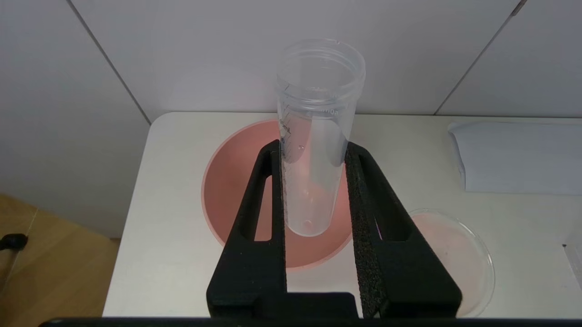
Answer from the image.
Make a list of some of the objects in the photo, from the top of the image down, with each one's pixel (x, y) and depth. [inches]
- folded white cloth: [528, 158]; 14.8 in
- pink plate: [227, 175]; 12.0 in
- clear round lid: [466, 258]; 9.1 in
- black plastic part: [247, 269]; 2.8 in

